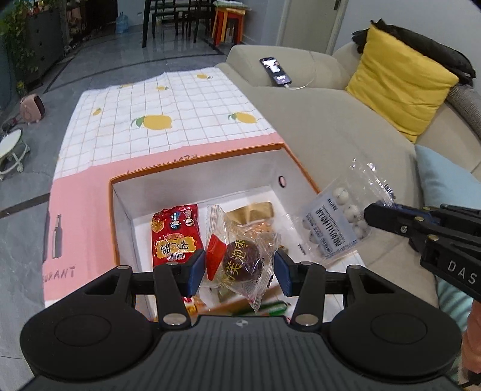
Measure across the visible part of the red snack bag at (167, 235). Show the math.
Actual size ≈ 7.8 cm
Endpoints: (151, 238), (199, 232)
Size in the image = √((199 - 151)² + (238 - 232)²) = 48 px
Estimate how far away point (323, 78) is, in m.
0.88
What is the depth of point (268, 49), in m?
0.85
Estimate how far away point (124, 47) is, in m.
2.23
